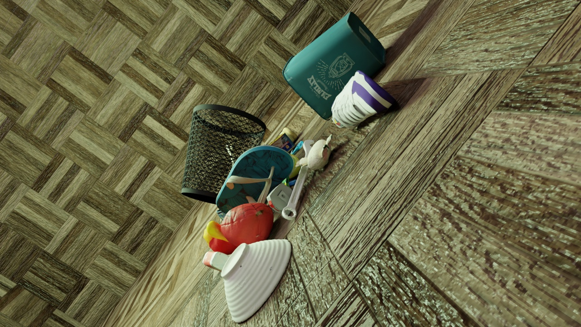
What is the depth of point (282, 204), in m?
0.913
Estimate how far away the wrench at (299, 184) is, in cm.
96.0
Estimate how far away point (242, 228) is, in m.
0.928
